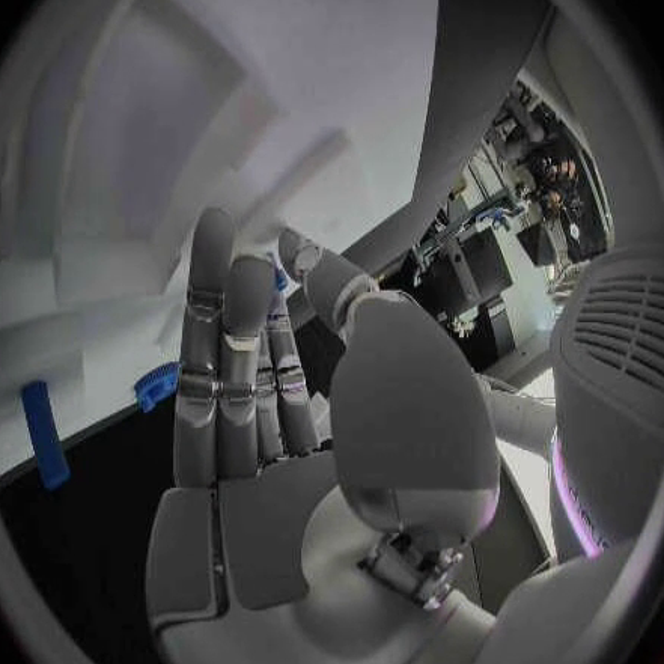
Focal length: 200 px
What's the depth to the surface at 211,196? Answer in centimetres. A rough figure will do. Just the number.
6
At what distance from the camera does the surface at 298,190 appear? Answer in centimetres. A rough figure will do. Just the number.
9
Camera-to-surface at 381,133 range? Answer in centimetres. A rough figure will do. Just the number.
9
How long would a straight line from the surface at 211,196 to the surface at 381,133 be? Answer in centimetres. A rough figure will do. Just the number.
9
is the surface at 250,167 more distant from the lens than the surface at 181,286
No
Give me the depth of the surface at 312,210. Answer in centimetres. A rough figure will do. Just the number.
12
